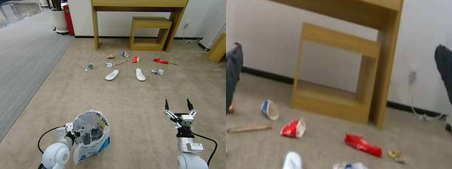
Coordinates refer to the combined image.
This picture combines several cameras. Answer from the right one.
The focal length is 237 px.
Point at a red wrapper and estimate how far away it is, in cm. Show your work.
Pixel: (362, 145)
Edges: (345, 138), (382, 152)
Apparent span = sqrt((382 - 345)^2 + (152 - 138)^2) = 40 px
Real span: about 21.2 cm
Depth = focal length * real span / apparent span = 237 * 21.2 / 40 = 125.6 cm
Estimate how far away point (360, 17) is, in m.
1.975
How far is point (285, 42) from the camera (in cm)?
222.9
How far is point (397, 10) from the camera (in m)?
1.670
